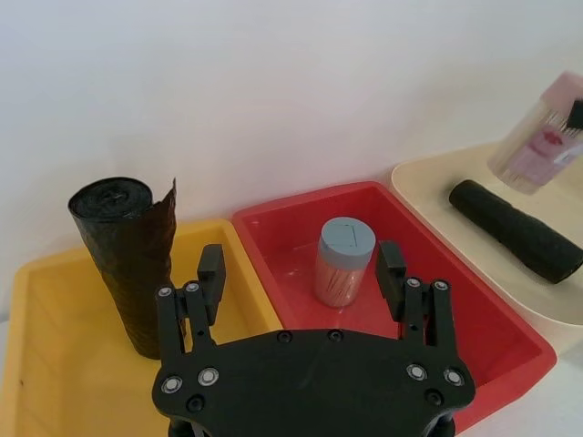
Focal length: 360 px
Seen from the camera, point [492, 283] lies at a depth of 12.5 inches.
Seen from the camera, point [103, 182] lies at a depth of 9.2 inches.
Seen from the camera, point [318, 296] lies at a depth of 14.8 inches.
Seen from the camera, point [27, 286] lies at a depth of 11.3 inches.
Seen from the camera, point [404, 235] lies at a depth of 15.4 inches.
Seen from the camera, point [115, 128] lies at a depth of 11.0 inches.
